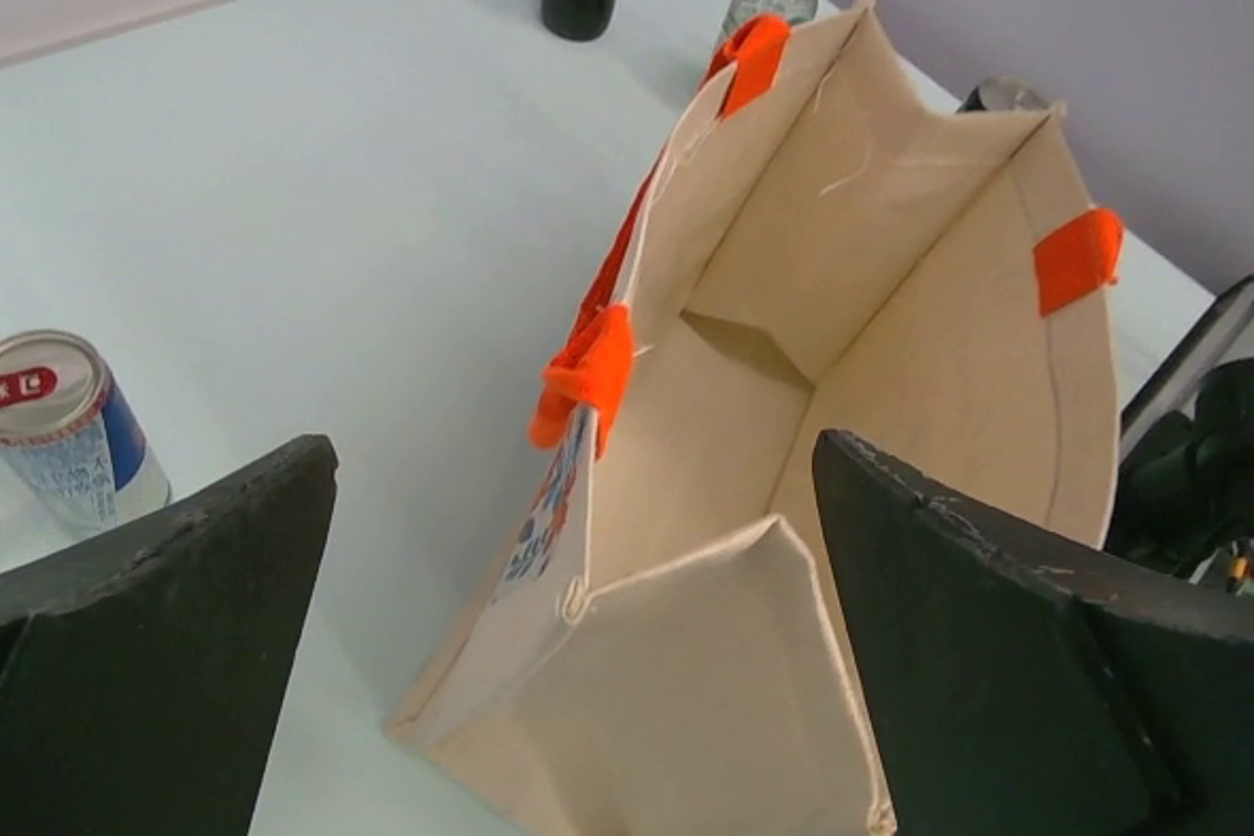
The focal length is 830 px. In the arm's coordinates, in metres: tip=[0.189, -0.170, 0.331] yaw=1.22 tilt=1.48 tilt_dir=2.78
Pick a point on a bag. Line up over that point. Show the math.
Bag: at (844, 258)
Going straight down, the gripper lands at: (466, 745)
Error right in the picture ≈ 0.183 m
Error up in the picture ≈ 0.230 m
Picture right, in the arm's axes = (cos(yaw), sin(yaw)) = (cos(1.22), sin(1.22)) = (0.344, 0.939)
Picture up, in the arm's axes = (-sin(yaw), cos(yaw)) = (-0.939, 0.344)
Move = error right · picture right + error up · picture up = 0.183 · (0.344, 0.939) + 0.230 · (-0.939, 0.344) = (-0.153, 0.251) m
Target = tip + move = (0.189, -0.170) + (-0.153, 0.251) = (0.036, 0.081) m
Distance to move = √((-0.153)² + 0.251²) = 0.294 m
Lined up already (within 0.02 m)? 0.294 ≥ 0.02, so no
